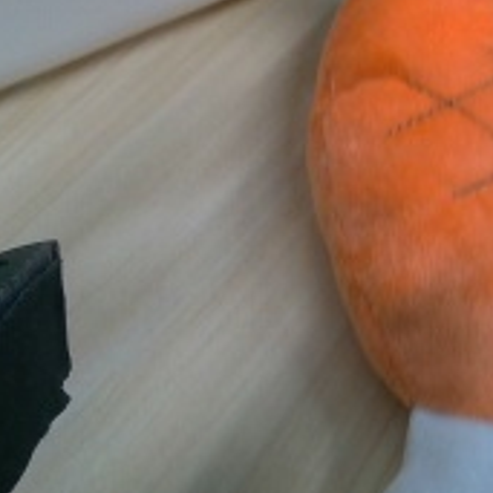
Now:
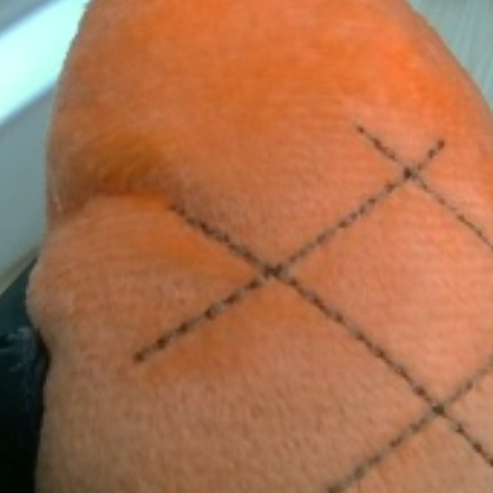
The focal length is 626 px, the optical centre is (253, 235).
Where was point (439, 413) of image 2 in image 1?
moved
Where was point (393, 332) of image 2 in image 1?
moved
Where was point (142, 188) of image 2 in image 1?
moved
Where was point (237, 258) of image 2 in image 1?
moved
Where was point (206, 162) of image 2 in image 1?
moved
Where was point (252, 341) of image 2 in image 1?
moved
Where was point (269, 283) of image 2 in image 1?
moved
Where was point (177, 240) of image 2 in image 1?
moved
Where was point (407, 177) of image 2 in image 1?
moved
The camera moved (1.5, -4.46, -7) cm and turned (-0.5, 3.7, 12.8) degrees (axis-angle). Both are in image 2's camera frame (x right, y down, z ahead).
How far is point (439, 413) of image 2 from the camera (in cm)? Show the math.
In image 1: it moved, so can't triangulate
Depth ≈ 6.1 cm
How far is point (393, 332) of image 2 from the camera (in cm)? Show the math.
In image 1: it moved, so can't triangulate
Depth ≈ 6.3 cm
